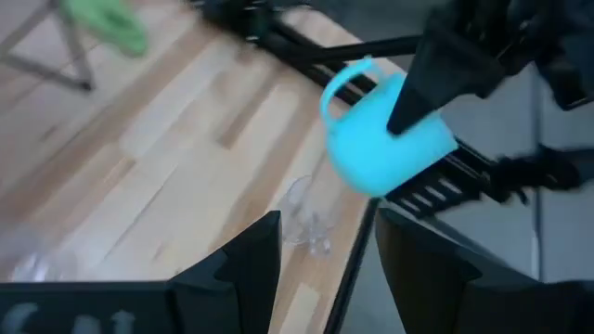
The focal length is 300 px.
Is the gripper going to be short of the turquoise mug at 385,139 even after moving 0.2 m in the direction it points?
nope
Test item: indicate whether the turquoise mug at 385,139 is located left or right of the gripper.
The turquoise mug at 385,139? right.
